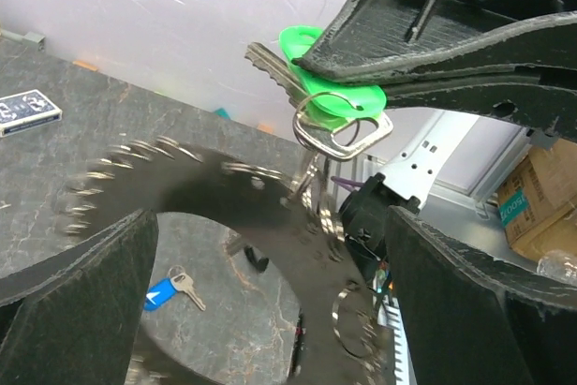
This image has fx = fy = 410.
Which side of the grey-headed key @ (182, 282) is its far side from the gripper, right or left, as the camera sees it?
left
To stop the green tag @ (366, 97) from being pushed sideways into the grey-headed key @ (182, 282), which side of the green tag @ (366, 97) should a stopper go on, right or left, as the camera sees it?
left
